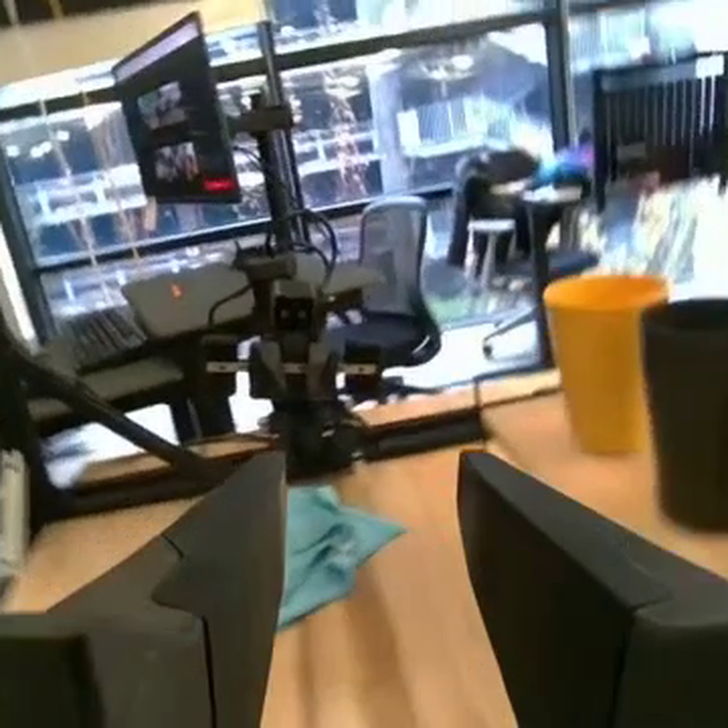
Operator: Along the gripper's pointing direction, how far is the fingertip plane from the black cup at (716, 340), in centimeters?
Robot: 23.2 centimeters
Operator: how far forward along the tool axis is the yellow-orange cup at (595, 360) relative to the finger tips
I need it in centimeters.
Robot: 33.9 centimeters
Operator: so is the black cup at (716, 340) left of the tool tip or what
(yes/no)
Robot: no
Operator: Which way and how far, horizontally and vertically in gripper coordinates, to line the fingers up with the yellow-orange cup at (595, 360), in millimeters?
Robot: right: 185 millimeters and down: 103 millimeters
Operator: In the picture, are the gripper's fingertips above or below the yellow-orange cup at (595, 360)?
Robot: below
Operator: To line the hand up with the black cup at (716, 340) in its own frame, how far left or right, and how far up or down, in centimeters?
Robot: right: 20.0 centimeters and down: 5.3 centimeters
